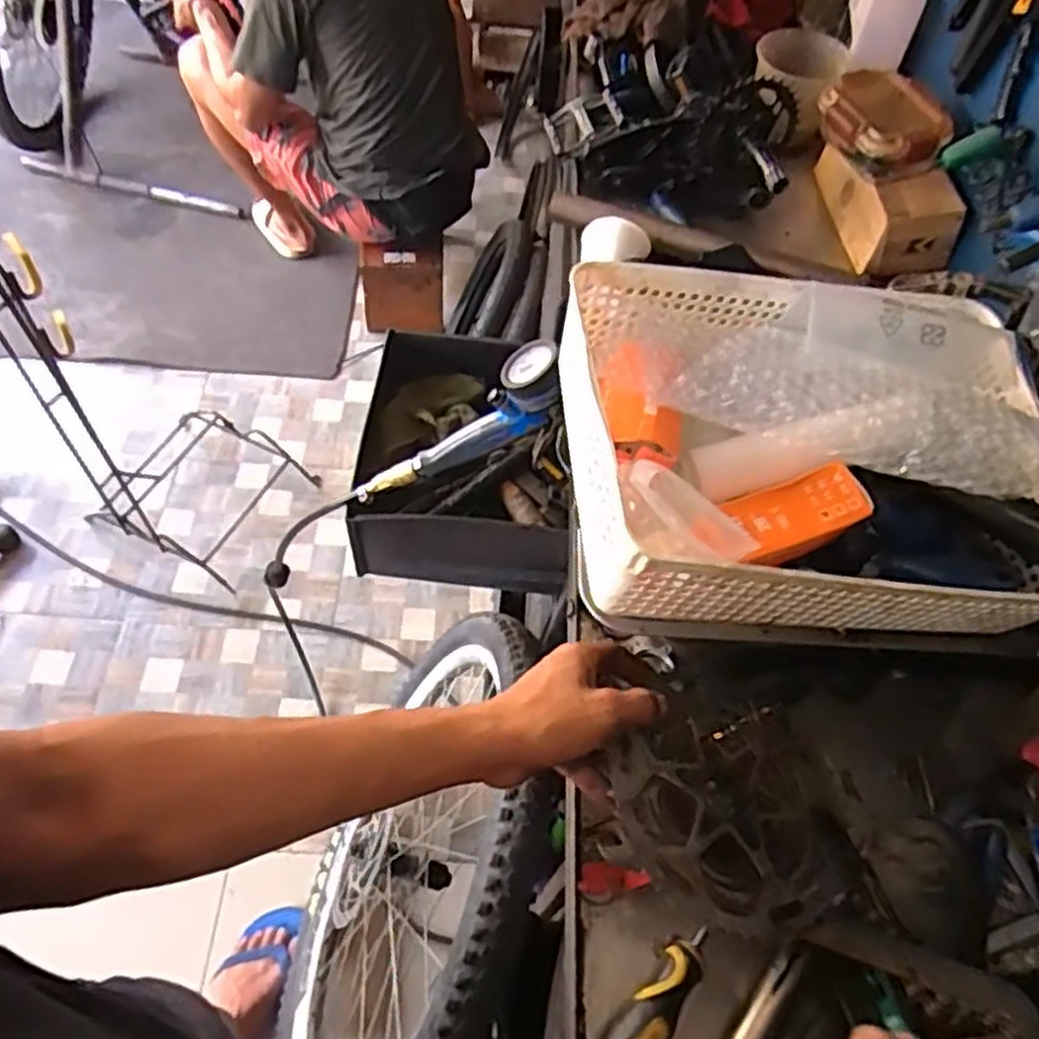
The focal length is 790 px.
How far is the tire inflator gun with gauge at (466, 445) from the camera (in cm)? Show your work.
Edges: (362, 504), (550, 341)
True size: about 25.2 cm
Size in the image = sqrt((550 - 362)^2 + (504 - 341)^2) = 249 px
Distance from the camera = focal length * true size / size in the image = 790 * 25.2 / 249 = 80.0 cm
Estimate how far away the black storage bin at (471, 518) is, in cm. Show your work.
Edges: (458, 335), (458, 585)
True size: about 31.2 cm
Size in the image = 585 - 335 = 250 px
Distance from the camera = focal length * true size / size in the image = 790 * 31.2 / 250 = 98.6 cm
